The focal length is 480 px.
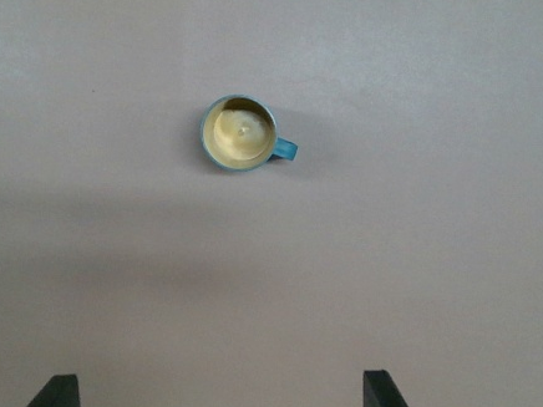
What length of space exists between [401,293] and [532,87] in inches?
11.96

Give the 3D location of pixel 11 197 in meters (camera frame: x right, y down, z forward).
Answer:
(-0.343, -0.008, 0.622)

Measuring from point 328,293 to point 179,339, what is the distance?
21.1 centimetres

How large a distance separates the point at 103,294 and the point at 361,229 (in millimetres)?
355

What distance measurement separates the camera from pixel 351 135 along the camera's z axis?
60.9 centimetres

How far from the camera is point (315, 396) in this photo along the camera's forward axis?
0.669m

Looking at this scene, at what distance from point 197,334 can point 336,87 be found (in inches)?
14.71

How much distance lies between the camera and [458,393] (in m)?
0.667

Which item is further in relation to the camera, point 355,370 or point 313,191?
point 355,370

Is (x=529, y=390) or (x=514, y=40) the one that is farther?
(x=529, y=390)

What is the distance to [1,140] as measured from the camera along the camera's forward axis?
60.9 cm

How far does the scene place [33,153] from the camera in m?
0.612

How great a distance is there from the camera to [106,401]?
67.2 centimetres

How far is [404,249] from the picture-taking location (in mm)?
633

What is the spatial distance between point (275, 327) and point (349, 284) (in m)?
0.115

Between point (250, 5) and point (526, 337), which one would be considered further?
point (526, 337)

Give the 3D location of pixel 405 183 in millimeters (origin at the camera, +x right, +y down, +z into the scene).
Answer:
(170, -25, 619)

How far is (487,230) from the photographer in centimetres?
62.9

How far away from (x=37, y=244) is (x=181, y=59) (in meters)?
0.311

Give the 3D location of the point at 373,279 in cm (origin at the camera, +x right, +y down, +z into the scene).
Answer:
(13.3, 10.0, 64.0)

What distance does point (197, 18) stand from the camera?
58.5 cm
